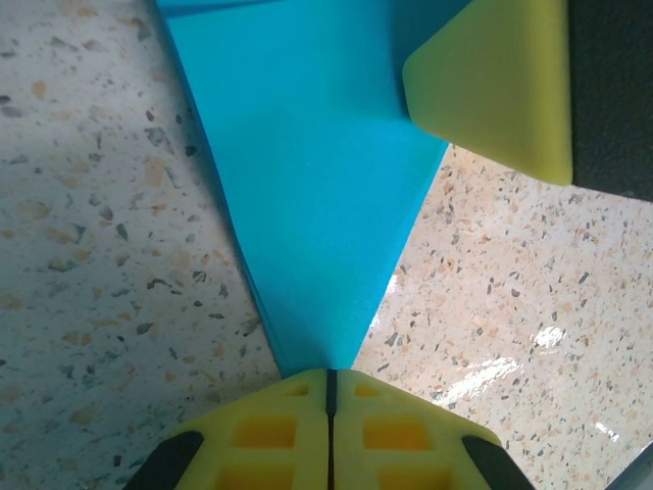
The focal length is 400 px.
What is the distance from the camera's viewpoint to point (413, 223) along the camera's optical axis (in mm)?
98

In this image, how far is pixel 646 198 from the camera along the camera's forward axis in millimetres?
60

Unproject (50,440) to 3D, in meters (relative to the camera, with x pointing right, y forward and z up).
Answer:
(-0.050, 0.071, -0.035)

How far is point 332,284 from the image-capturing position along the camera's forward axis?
0.090m

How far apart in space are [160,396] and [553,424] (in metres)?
0.134

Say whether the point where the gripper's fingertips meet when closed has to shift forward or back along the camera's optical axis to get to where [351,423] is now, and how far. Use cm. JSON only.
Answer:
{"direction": "back", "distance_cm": 2.7}

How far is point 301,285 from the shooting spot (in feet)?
0.284

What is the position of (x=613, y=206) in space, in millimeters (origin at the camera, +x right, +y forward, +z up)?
(100, 137, 13)

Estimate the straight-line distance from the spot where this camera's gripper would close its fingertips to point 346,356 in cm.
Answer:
0.8

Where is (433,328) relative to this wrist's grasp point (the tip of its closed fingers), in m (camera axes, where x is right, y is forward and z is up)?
(0.028, 0.015, 0.012)

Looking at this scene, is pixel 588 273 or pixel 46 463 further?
pixel 588 273

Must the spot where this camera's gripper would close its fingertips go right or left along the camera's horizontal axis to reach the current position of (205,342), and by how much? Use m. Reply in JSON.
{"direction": "left", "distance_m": 0.026}

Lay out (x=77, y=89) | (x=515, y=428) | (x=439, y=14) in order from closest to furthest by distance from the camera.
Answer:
(x=77, y=89), (x=439, y=14), (x=515, y=428)

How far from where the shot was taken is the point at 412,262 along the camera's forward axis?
0.101m

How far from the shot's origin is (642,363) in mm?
162

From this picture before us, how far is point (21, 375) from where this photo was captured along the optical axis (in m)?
0.068

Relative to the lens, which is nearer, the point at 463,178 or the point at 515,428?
the point at 463,178

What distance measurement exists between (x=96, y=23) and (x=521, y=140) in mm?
73

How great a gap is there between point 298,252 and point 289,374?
2.8cm

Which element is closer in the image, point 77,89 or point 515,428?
point 77,89

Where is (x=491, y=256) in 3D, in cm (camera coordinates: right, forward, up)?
(4.7, 11.3, -0.4)

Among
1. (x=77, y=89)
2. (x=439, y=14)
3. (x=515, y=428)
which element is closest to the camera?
(x=77, y=89)

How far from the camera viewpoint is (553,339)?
0.436ft

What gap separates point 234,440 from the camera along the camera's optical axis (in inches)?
2.49

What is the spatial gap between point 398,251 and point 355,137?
2.9 cm

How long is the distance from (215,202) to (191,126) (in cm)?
1.5

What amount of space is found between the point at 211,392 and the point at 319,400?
0.081 ft
